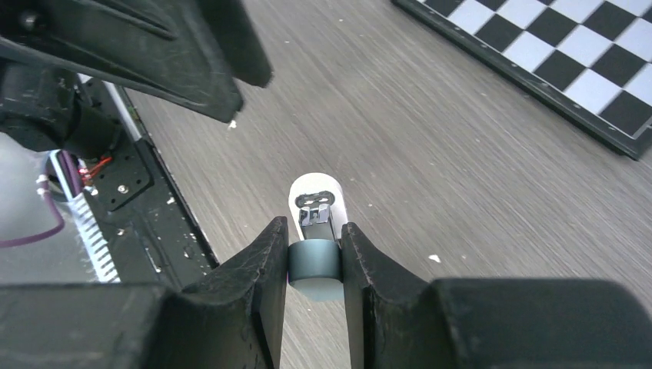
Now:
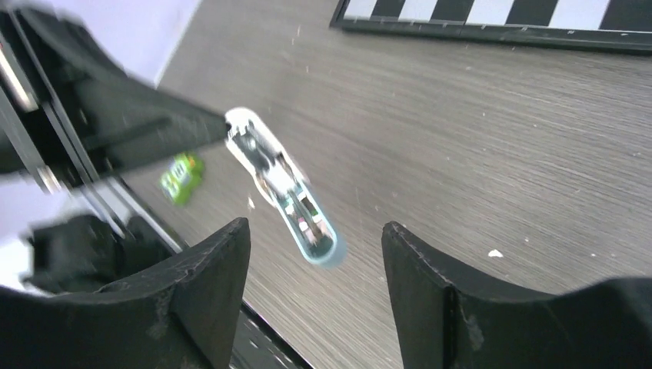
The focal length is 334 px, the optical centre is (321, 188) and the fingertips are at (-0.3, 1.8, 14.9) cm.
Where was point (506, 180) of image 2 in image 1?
[470, 203]
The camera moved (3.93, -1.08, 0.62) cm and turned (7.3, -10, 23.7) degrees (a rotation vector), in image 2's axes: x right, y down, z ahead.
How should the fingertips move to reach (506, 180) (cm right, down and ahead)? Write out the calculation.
Same point in image 1: (470, 203)
Lens distortion: small
Without the rotation = (470, 203) rotated by (-7.3, 10, -23.7) degrees = (547, 168)
Disparity in x = 547 - 506 = 41 px
Pixels from centre = 547 - 321 = 226 px
Depth = (focal length × move right - pixels from centre × move ahead) / disparity = (334 × 3.93 - 226 × 0.62) / 41 = (1312.62 - 140.12) / 41 = 1172.5 / 41 = 28.6 cm
Right of the camera = (x - centre x) × depth / focal length = (506 - 321) × 28.6 / 334 = 15.8 cm
Down from the camera = (y - centre y) × depth / focal length = (180 - 188) × 28.6 / 334 = -0.7 cm
From the fingertips = (right, down, depth) - fingertips = (15.8, -0.7, 28.6) - (-0.3, 1.8, 14.9) = (16.1, -2.5, 13.7) cm
Between the fingers? no
